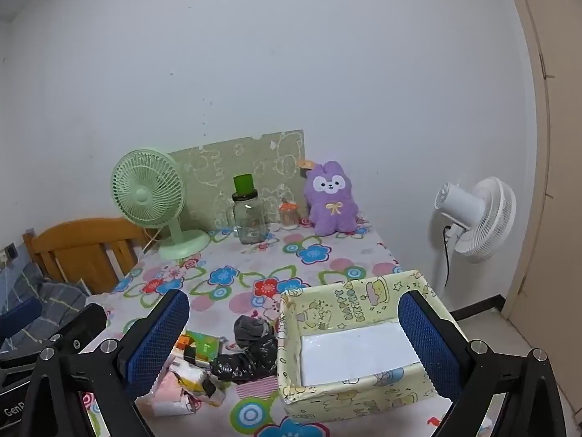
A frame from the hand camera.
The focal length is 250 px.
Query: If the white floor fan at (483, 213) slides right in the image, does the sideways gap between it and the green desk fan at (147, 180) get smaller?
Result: No
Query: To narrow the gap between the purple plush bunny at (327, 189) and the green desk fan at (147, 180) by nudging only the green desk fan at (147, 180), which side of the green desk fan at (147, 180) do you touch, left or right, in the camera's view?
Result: Left
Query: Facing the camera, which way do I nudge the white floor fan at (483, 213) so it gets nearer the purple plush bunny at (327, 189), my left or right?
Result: Right
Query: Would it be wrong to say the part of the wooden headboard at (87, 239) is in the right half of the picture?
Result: Yes
